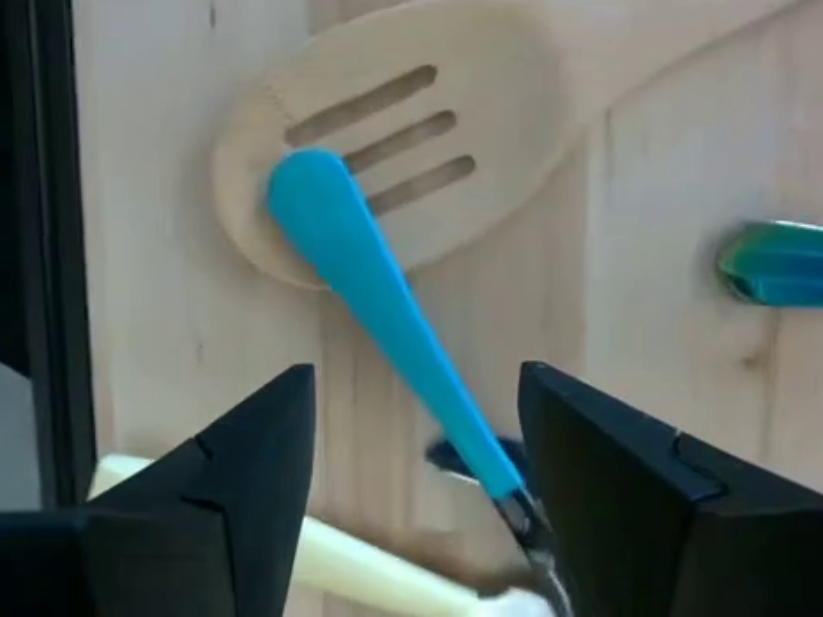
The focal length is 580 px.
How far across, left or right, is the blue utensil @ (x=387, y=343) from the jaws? Roughly 0.7 cm left for the blue utensil @ (x=387, y=343).
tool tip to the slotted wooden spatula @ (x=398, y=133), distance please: About 7.1 cm from the slotted wooden spatula @ (x=398, y=133).
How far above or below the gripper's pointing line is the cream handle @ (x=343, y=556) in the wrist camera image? Offset is 6.5 cm down.
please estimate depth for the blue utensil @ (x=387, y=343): Looks like 14.5 cm.
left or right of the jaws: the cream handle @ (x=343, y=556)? I'm going with left.
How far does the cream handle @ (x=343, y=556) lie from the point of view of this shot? Roughly 15.5 cm.
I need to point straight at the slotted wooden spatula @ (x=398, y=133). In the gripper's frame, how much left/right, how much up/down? The sideways and vertical offset from the gripper's axis to the slotted wooden spatula @ (x=398, y=133) is 0.5 cm left and 4.2 cm up.
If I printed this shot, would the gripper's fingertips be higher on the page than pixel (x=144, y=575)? Yes.
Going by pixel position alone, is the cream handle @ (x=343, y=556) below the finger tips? Yes.
